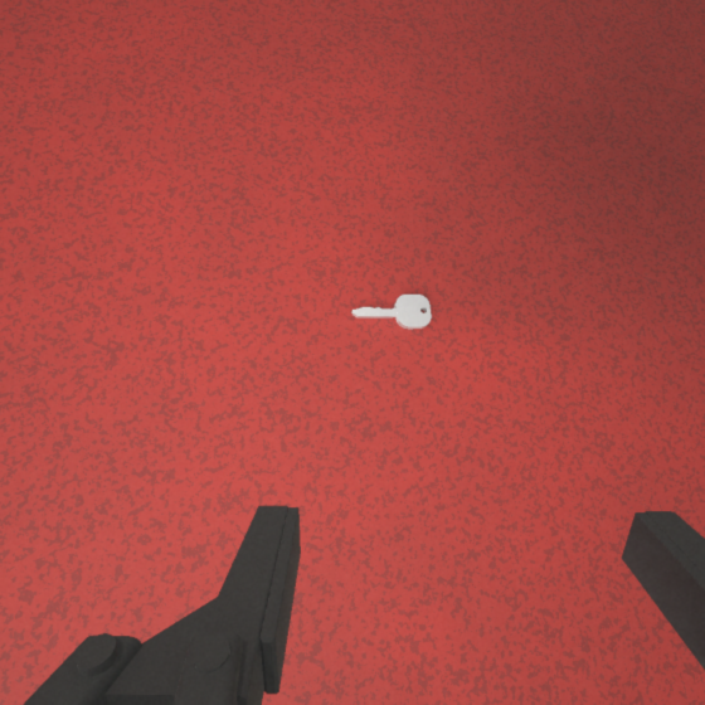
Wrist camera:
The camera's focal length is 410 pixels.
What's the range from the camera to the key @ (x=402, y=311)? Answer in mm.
About 240 mm.
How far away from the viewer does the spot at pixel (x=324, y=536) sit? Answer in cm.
Approximately 20.3 cm.
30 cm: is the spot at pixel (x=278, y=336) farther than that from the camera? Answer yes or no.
no
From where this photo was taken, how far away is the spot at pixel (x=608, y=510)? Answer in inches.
I'd say 8.9 in.
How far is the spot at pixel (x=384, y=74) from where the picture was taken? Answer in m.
About 0.299 m from the camera.
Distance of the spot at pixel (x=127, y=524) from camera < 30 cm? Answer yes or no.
yes
